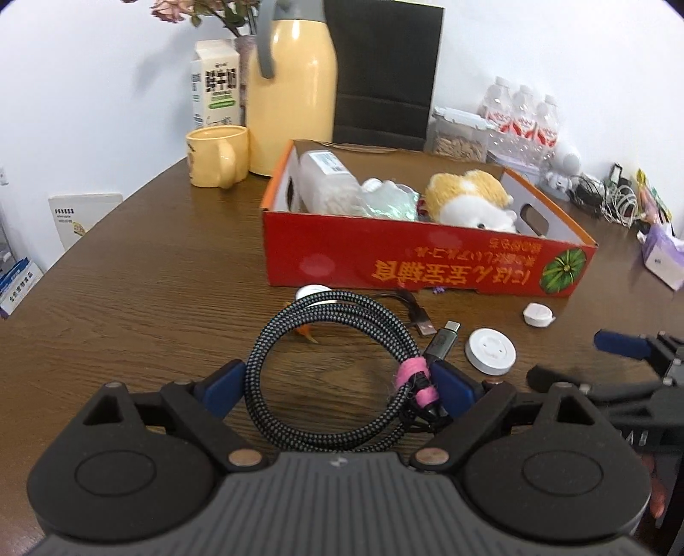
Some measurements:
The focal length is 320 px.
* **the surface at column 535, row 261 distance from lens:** 25.6 cm
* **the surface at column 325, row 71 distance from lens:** 38.9 cm
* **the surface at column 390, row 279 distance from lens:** 26.3 cm
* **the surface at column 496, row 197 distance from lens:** 31.4 cm
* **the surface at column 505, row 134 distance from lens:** 55.5 cm
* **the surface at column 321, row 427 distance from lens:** 17.4 cm
